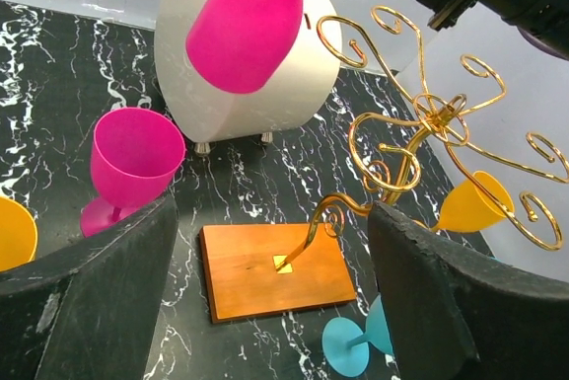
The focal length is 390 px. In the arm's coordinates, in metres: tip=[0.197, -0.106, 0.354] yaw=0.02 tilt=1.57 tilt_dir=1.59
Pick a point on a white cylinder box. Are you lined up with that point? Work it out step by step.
White cylinder box: at (210, 114)
Where the gripper would land if lowered vertically: (116, 375)
Gap right in the image ≈ 0.026 m
Gap up in the image ≈ 0.287 m
Image right, in the arm's axes = (cos(yaw), sin(yaw)) = (cos(0.02), sin(0.02)) = (1.000, 0.020)
Image up, in the arm's axes = (-sin(yaw), cos(yaw)) = (-0.020, 1.000)
Move = gap right · image right + gap up · image up = 0.026 · (1.000, 0.020) + 0.287 · (-0.020, 1.000) = (0.020, 0.288) m
New position = tip + move = (0.197, -0.106) + (0.020, 0.288) = (0.217, 0.182) m
Length of the move = √(0.020² + 0.288²) = 0.289 m
Lined up (within 0.02 m)? 0.289 ≥ 0.02, so no
